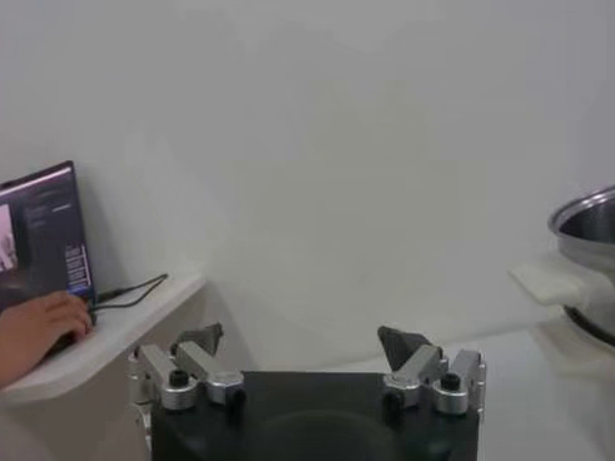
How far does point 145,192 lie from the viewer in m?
0.684

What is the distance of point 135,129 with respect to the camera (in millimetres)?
674

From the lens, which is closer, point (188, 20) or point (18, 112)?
point (188, 20)

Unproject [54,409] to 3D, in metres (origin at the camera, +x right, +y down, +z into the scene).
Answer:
(-0.504, 0.355, 0.784)

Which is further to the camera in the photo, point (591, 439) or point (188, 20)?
point (188, 20)

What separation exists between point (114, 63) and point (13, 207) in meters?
0.315

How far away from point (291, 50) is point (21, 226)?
21.75 inches

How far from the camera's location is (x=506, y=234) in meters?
0.599

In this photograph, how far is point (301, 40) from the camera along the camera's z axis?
613mm

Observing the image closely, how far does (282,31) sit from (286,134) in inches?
5.91

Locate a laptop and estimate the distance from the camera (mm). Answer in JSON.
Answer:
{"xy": [5, 246], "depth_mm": 708}

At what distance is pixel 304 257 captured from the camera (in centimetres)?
65.0

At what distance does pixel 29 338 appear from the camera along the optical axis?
41.1 centimetres

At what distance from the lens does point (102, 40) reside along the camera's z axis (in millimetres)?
668

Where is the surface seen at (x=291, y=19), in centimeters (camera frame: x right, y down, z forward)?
(-2.5, -31.1, 61.2)

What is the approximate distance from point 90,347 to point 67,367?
0.046m

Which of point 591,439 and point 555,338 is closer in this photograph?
point 555,338

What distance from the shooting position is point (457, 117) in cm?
59.1
